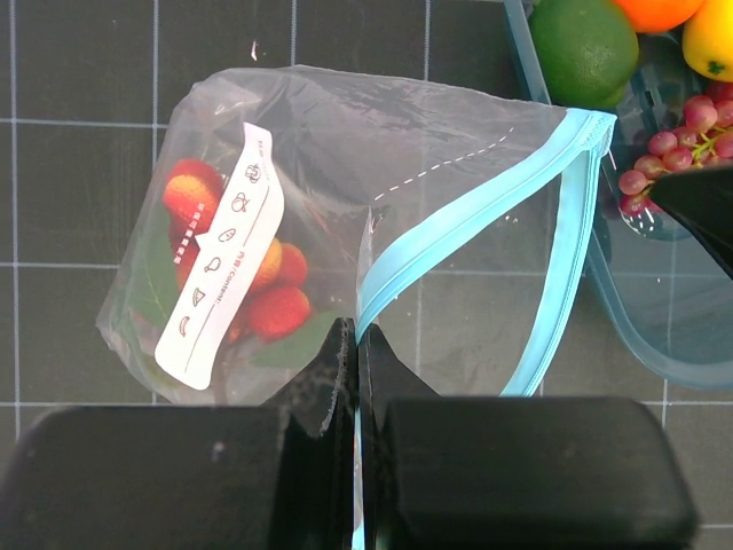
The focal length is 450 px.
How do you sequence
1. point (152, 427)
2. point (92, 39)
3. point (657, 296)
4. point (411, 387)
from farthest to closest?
point (657, 296), point (92, 39), point (411, 387), point (152, 427)

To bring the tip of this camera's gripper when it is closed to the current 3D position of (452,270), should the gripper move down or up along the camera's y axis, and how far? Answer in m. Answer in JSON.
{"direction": "up", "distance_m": 0.023}

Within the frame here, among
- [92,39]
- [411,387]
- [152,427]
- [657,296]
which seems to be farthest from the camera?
[657,296]

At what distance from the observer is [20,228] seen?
339 millimetres

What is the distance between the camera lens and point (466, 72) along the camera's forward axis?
1.165ft

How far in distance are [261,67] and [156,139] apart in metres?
0.098

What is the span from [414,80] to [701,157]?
22.6 cm

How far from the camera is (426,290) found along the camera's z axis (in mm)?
362

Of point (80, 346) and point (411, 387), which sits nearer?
point (411, 387)

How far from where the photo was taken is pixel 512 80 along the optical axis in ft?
1.172

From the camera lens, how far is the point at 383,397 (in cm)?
8.4

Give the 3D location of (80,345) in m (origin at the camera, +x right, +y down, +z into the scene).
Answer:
(-0.223, 0.053, 0.346)

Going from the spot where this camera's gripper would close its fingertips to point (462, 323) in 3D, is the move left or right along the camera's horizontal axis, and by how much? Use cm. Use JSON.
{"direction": "right", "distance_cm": 8.0}

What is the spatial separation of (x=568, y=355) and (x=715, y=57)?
24.4 centimetres

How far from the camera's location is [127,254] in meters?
0.345

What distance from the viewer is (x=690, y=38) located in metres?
0.330

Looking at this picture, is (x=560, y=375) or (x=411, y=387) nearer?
(x=411, y=387)

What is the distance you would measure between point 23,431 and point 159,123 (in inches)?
10.30

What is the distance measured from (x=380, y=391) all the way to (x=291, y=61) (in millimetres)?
327

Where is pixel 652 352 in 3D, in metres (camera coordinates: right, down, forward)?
(0.189, 0.050, 0.297)

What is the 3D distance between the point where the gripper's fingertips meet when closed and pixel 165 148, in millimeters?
270

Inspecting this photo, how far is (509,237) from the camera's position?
14.31 inches

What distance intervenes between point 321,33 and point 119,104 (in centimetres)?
16.4

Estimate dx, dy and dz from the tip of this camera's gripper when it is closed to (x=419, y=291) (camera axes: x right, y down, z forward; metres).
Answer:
(0.045, -0.007, 0.212)

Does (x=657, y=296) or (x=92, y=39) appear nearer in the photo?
(x=92, y=39)

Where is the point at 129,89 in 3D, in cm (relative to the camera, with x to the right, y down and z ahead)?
(-18.1, -14.3, 34.0)

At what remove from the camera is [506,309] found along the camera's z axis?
366mm
